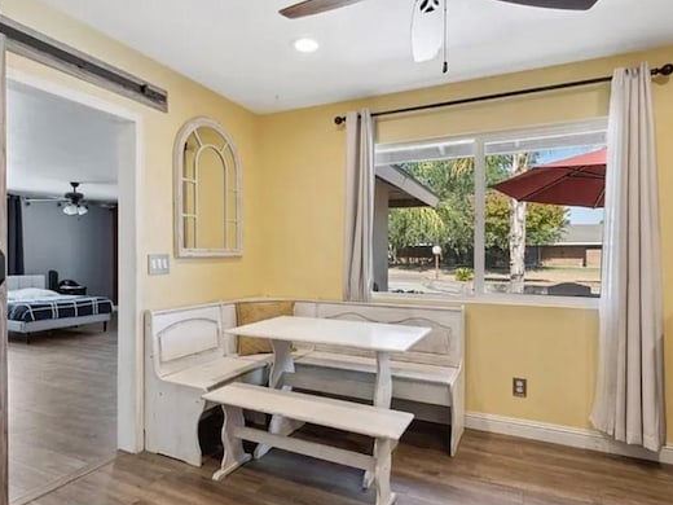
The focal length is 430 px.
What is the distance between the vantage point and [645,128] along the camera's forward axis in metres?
2.69

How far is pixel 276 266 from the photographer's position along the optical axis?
3.98 meters

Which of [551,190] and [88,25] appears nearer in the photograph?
[88,25]

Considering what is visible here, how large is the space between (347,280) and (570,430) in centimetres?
184

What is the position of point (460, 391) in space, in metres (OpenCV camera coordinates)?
(0.84, 0.95, 2.99)

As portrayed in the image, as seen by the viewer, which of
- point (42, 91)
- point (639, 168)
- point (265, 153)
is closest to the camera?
point (42, 91)

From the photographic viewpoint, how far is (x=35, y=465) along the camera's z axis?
8.19 feet

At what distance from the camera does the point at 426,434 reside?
3.12m

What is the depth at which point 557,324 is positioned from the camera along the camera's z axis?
302 centimetres

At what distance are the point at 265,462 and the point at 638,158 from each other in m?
2.92

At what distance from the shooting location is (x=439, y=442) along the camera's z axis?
2994 millimetres

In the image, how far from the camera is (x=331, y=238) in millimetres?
3739

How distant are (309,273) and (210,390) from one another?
152cm

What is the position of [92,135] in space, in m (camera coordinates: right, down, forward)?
(-2.48, -1.19, 4.26)

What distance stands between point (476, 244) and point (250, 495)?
7.56 feet

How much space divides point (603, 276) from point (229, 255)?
2.71 meters

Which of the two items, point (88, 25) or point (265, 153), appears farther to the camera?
point (265, 153)

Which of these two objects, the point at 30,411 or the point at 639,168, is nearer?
the point at 639,168

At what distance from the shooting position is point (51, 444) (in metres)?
2.78

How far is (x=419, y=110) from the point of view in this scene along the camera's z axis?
11.1 feet

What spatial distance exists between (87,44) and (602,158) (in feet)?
10.9

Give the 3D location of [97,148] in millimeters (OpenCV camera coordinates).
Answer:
(-2724, -1187, 4773)

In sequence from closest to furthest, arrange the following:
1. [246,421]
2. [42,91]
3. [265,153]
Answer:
1. [42,91]
2. [246,421]
3. [265,153]
